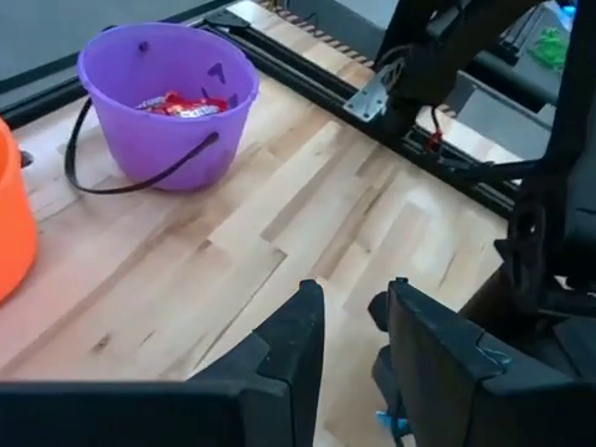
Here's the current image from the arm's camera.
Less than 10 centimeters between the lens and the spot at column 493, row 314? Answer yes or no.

No

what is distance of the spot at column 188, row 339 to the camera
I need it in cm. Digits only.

40.4

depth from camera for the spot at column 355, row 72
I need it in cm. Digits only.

75.9

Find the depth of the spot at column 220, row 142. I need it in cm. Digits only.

44.1

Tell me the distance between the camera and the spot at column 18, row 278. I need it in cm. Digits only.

37.7

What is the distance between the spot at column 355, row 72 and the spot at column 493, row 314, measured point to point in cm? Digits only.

59.3

